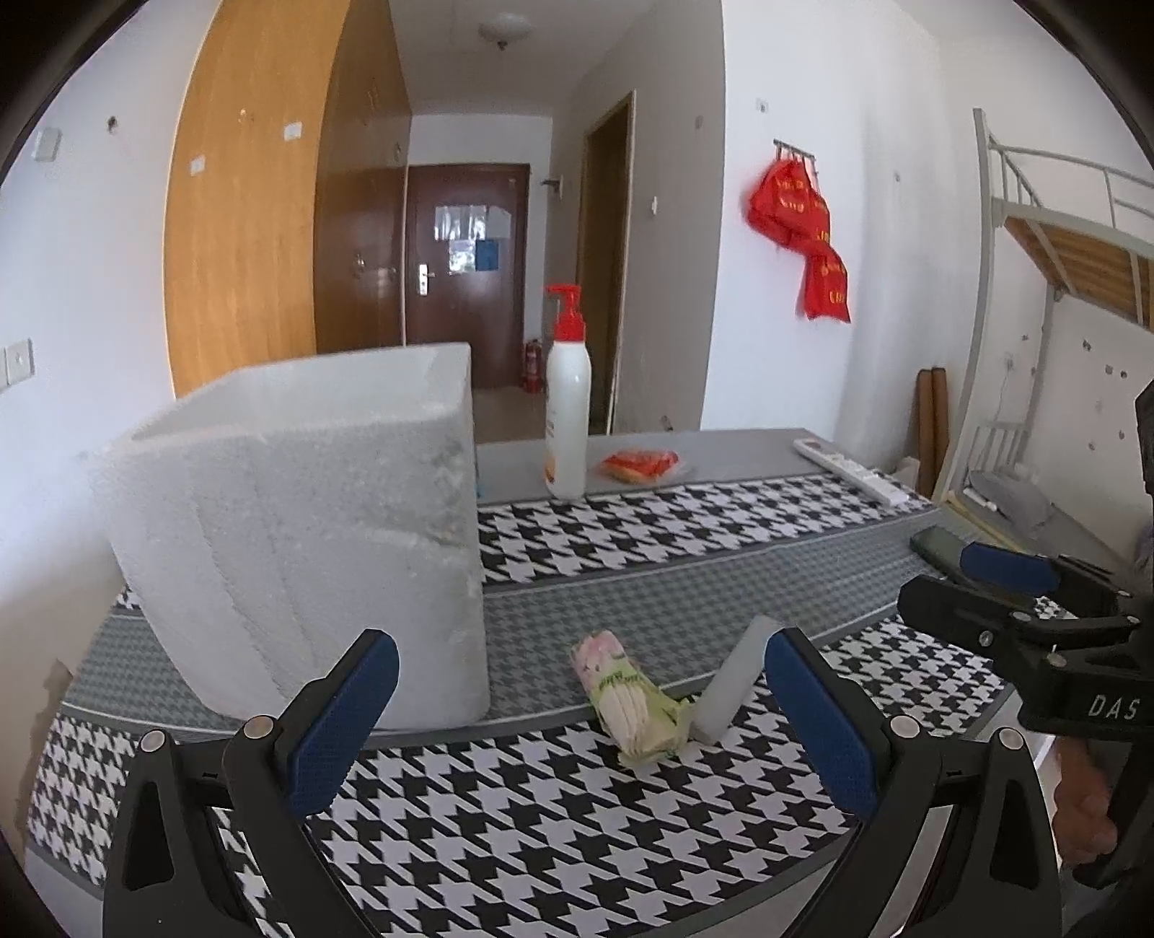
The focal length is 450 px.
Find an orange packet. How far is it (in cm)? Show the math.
Position in the image: (642, 464)
Opposite edges: (598, 467), (675, 467)
Span in the image = 675 − 598 = 77 px
Physical span ≈ 8.1 cm
Depth = focal length × physical span / span in the image = 450 × 8.1 / 77 = 47.3 cm
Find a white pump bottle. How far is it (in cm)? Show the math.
Position in the image: (568, 405)
Opposite edges: (566, 499), (570, 284)
Span in the image = √((570 − 566)² + (499 − 284)²) = 215 px
Physical span ≈ 19.8 cm
Depth = focal length × physical span / span in the image = 450 × 19.8 / 215 = 41.4 cm
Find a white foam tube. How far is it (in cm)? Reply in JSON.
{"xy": [733, 679], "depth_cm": 22.6}
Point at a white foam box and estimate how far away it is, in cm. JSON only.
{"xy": [311, 535], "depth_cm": 13.4}
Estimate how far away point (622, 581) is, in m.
0.32
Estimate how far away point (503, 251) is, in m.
3.27
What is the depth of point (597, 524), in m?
0.39
